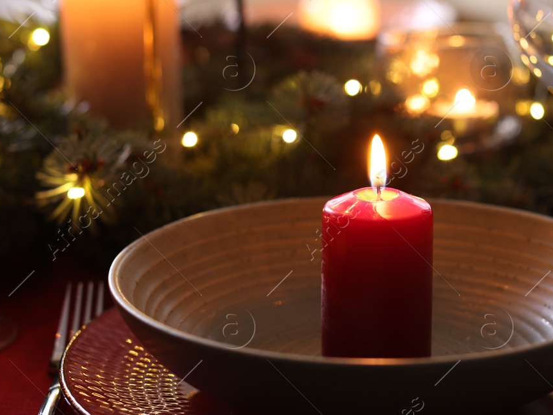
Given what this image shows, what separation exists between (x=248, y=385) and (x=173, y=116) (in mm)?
508

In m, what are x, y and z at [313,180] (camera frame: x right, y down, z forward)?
(0.03, -0.02, 0.74)

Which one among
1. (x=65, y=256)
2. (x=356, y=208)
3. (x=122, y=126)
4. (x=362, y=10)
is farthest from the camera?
(x=362, y=10)

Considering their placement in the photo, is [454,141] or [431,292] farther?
[454,141]

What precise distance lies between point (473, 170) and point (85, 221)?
31cm

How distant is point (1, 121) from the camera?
0.75 metres

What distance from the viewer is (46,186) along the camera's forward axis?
73 centimetres

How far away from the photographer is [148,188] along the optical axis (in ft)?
2.27

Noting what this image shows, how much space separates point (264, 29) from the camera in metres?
1.09

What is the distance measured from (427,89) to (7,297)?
39 cm

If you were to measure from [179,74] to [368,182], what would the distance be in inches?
9.3

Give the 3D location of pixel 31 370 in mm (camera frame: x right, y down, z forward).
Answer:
(-148, 99, 572)

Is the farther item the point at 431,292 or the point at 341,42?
the point at 341,42

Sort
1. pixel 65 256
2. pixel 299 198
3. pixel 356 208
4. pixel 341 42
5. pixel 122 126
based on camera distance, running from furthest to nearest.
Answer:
1. pixel 341 42
2. pixel 122 126
3. pixel 65 256
4. pixel 299 198
5. pixel 356 208

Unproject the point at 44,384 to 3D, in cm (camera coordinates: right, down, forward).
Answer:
(-14, 10, 55)

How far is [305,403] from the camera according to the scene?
39 centimetres

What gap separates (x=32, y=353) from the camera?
0.59m

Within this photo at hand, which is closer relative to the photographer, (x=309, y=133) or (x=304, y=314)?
(x=304, y=314)

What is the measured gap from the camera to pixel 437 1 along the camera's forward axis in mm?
2695

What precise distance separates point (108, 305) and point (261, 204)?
143 mm

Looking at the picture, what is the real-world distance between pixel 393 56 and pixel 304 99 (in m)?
0.11

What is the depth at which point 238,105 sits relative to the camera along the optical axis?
2.89ft

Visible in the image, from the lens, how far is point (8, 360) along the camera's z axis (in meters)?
0.59
